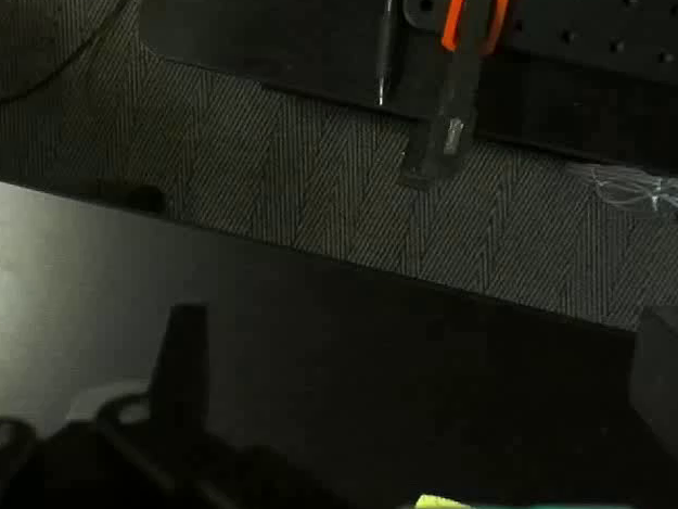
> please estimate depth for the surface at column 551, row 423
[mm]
Roughly 571 mm from the viewpoint.
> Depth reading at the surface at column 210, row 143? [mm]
It's roughly 1385 mm from the lens.
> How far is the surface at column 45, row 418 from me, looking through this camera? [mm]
The depth is 583 mm.
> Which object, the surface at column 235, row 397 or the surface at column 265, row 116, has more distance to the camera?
The surface at column 265, row 116, I'd say.
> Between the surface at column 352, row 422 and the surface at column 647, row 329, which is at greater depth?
The surface at column 352, row 422, by depth.
